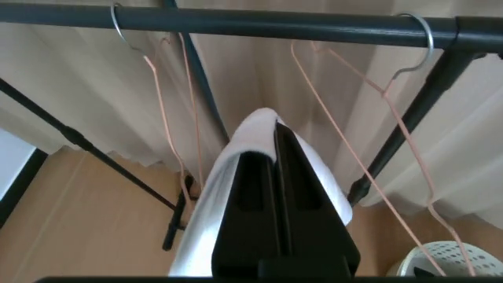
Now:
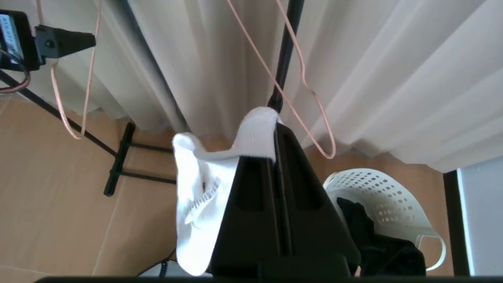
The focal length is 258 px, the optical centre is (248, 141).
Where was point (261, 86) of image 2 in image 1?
[328, 150]
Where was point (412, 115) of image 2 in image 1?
out of view
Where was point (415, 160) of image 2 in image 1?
out of view
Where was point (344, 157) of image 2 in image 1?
[418, 218]
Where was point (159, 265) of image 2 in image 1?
out of view
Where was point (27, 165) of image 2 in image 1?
[96, 215]
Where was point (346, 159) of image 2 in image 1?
[420, 219]
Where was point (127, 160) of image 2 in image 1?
[185, 214]
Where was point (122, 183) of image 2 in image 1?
[180, 238]
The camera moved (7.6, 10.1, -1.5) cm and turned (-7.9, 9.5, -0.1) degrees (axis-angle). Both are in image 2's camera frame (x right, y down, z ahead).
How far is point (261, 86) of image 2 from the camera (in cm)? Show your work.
Same point in image 1: (328, 150)
Lens distortion: small
Corrected for the turn = (328, 150) rotated by (7.9, -9.5, 0.1) degrees = (283, 115)
Parallax in y = 115 - 86 = 29 px
Pixels from centre = 115 - 141 = -26 px
Depth = (focal length · move down - pixels from centre · move ahead) / parallax = (258 · 10.1 - (-26) · (-1.5)) / 29 = (2605.8 - 39) / 29 = 2566.8 / 29 = 88.5 cm
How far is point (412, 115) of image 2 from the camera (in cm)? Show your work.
Same point in image 1: out of view, so can't triangulate
Depth by eye ≈ 91.3 cm
